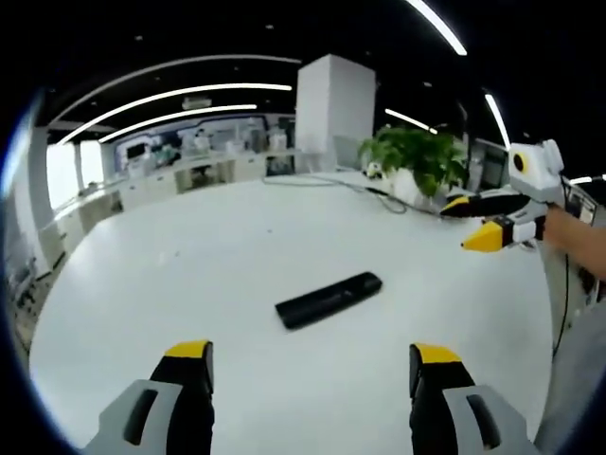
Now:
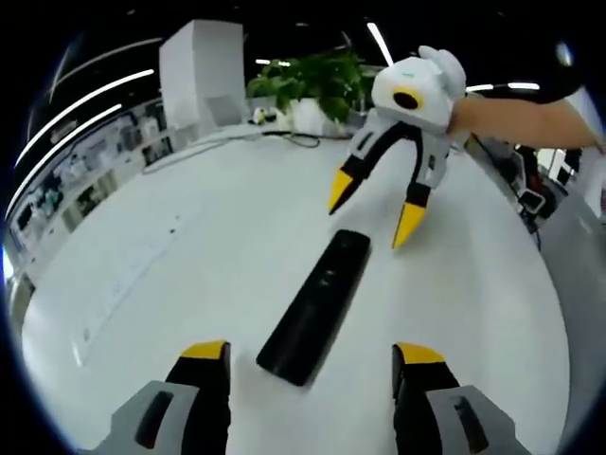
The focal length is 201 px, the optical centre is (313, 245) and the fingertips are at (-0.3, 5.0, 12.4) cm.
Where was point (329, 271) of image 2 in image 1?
[348, 292]
